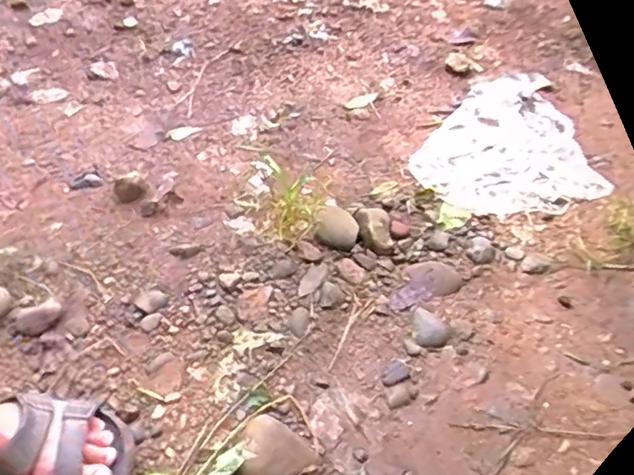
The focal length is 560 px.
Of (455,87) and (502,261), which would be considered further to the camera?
(455,87)

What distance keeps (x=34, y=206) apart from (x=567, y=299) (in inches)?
35.73

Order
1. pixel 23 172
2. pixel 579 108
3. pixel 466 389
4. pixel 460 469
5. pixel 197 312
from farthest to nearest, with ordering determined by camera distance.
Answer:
1. pixel 579 108
2. pixel 23 172
3. pixel 197 312
4. pixel 466 389
5. pixel 460 469

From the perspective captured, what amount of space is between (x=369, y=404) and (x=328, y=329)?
0.132 metres

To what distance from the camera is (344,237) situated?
3.017 feet

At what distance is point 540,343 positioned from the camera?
31.77 inches

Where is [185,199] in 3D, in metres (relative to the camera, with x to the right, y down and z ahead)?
(-0.237, -0.069, 1.014)

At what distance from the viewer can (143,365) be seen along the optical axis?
772 mm

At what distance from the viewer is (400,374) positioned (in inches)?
30.16

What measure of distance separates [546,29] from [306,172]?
2.579 ft

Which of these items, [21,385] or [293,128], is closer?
[21,385]

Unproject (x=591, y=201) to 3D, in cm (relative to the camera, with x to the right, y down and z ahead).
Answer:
(50.6, -6.6, 103.3)

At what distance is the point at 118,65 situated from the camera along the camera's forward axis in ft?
4.332

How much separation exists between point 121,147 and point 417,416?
2.563ft

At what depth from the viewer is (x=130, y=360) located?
77.8 cm

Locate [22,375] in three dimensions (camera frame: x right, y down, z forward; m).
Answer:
(-0.401, 0.188, 0.763)

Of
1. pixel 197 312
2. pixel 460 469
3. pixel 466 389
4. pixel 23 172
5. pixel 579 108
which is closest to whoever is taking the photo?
pixel 460 469

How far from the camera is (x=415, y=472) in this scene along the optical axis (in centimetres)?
67.4

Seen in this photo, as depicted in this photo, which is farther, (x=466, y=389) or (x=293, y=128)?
(x=293, y=128)

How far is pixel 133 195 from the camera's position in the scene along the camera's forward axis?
101.1cm

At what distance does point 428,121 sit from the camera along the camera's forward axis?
117.3 centimetres

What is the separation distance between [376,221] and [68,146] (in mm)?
641

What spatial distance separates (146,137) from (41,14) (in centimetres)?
61.7
